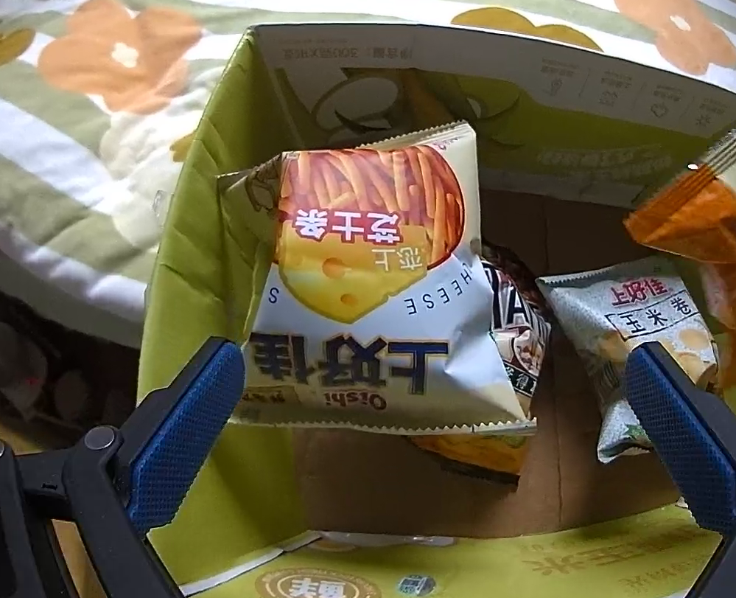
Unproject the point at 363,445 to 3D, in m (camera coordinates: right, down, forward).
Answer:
(-0.004, 0.081, 0.242)

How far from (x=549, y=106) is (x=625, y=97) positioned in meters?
0.044

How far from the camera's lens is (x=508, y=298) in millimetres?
191

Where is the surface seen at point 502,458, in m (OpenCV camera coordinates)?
(0.065, 0.083, 0.214)

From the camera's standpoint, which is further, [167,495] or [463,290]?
[463,290]

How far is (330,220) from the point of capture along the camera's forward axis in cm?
14.2

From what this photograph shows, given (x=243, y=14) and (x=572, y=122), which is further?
(x=243, y=14)

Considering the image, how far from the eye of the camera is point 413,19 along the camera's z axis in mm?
559

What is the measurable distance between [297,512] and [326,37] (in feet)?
0.790

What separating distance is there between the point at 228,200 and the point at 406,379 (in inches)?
4.16

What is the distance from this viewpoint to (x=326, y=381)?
0.142 meters

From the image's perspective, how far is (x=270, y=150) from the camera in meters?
0.231

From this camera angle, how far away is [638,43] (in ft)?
1.849

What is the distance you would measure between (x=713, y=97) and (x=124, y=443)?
0.299 metres

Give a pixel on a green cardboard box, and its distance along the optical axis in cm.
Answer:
(510, 65), 19.8 cm

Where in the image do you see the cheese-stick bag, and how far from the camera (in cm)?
(362, 279), 13.7 cm

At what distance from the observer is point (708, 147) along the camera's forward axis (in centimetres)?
21.8

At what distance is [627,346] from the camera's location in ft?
0.641

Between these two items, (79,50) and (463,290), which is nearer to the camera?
(463,290)

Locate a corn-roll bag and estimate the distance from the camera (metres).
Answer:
(635,323), 0.208 metres
